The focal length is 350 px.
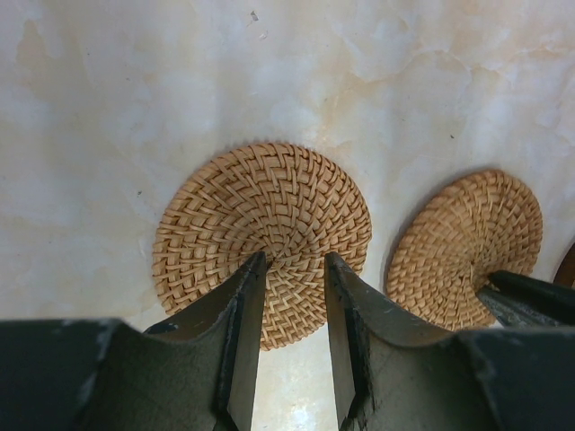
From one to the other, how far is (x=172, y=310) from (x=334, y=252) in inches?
2.90

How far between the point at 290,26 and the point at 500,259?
0.172 meters

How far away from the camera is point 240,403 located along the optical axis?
0.086 metres

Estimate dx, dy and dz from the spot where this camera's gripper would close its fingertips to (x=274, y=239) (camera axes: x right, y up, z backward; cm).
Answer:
(-0.9, 0.9, -0.4)

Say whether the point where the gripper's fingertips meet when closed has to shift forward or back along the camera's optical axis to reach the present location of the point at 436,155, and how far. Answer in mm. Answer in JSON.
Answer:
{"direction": "forward", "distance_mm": 24}

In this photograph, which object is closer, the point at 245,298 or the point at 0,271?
the point at 245,298

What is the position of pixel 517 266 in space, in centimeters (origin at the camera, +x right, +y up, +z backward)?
(13.8, -3.1, -21.2)

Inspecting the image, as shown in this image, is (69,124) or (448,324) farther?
(448,324)

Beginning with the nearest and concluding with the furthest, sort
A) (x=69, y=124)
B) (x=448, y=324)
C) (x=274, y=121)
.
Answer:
(x=69, y=124)
(x=274, y=121)
(x=448, y=324)

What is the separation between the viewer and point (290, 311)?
169mm

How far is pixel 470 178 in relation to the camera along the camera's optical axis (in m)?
0.181

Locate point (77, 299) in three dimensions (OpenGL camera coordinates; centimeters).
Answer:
(-8.7, -3.4, -14.1)

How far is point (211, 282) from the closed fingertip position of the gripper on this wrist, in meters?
0.037

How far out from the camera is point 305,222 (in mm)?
155

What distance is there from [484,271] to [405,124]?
10.2 centimetres

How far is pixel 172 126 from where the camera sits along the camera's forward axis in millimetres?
131

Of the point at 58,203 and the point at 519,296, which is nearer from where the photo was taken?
the point at 58,203

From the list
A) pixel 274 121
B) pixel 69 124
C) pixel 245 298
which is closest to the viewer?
pixel 245 298

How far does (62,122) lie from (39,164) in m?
0.017

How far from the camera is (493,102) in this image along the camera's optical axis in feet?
0.573

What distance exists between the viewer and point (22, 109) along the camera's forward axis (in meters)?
0.115

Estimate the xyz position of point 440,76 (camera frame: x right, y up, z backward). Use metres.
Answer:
(0.069, 0.064, -0.161)

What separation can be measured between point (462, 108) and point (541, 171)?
73mm

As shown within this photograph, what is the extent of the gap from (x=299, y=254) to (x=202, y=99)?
0.077 m

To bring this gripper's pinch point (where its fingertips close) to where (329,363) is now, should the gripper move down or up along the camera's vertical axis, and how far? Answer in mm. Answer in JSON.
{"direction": "down", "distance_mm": 63}

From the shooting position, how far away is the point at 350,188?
0.525 feet

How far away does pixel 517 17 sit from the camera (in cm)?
16.3
